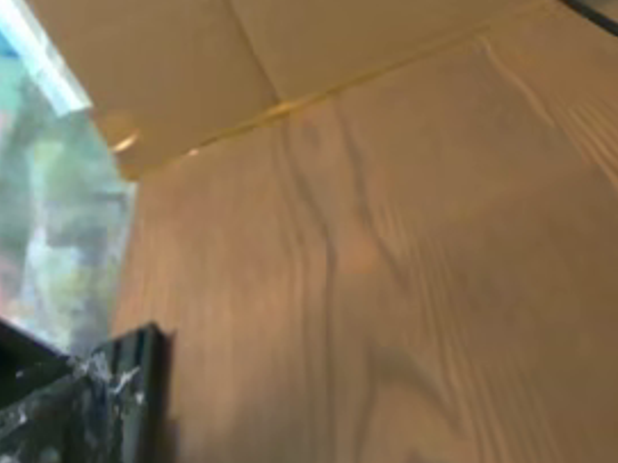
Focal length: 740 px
The camera depth at the surface at x=149, y=322 is 66.4 centimetres.
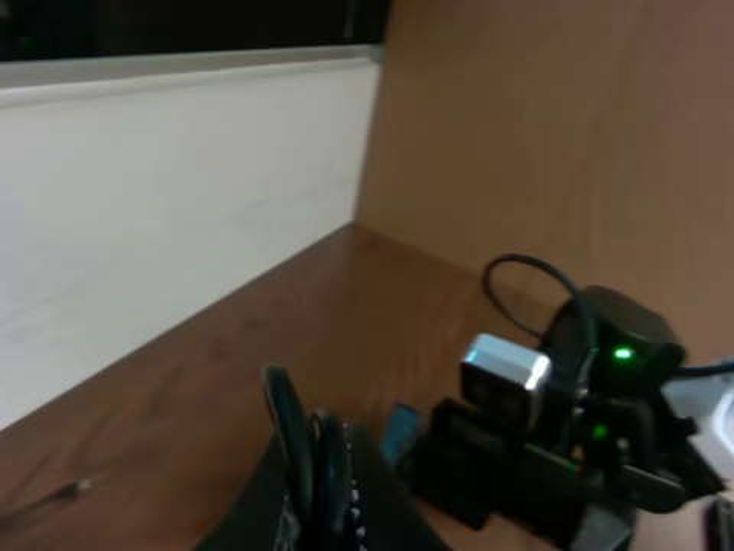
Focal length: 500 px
The camera depth at the surface at x=64, y=270 is 52.1 centimetres.
